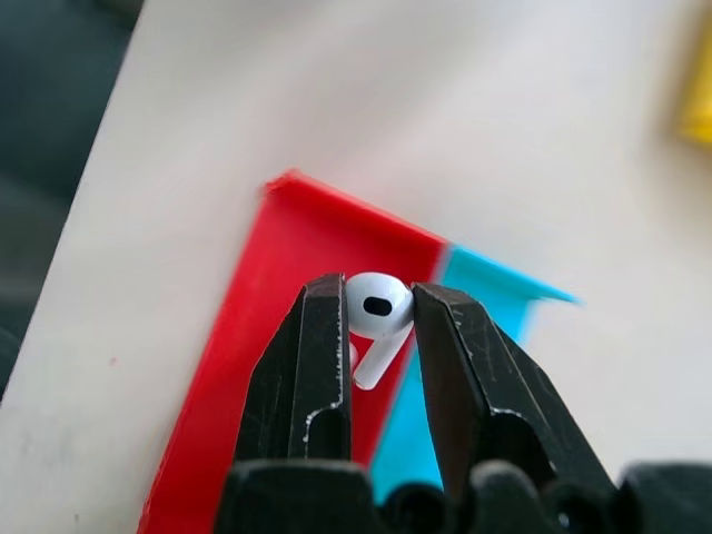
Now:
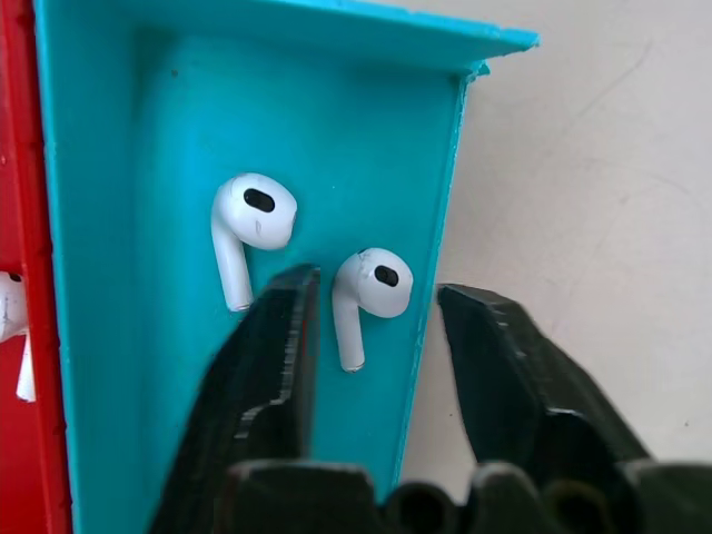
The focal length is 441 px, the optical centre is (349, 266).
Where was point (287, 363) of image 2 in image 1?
on the gripper
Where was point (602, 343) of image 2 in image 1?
[600, 444]
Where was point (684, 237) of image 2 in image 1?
[642, 391]
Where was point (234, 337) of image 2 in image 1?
on the gripper
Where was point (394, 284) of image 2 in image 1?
moved
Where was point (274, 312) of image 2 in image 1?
on the gripper
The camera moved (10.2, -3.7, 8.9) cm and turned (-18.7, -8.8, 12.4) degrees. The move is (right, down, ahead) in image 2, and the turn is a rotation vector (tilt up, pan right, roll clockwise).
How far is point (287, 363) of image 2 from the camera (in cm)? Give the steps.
Same point in image 1: it moves with the camera, so can't triangulate
Estimated depth ≈ 6.7 cm
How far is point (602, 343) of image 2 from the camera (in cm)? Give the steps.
Same point in image 1: (600, 444)
Lens distortion: small
Corrected for the turn = (600, 444) rotated by (18.7, 8.8, -12.4) degrees = (700, 236)
Disparity in y = 236 - 343 = -107 px
Pixels from centre = 236 - 266 = -30 px
Depth = (focal length · move down - pixels from centre · move ahead) / disparity = (441 · (-3.7) - (-30) · 8.9) / (-107) = (-1631.7 - (-267)) / (-107) = -1364.7 / (-107) = 12.8 cm
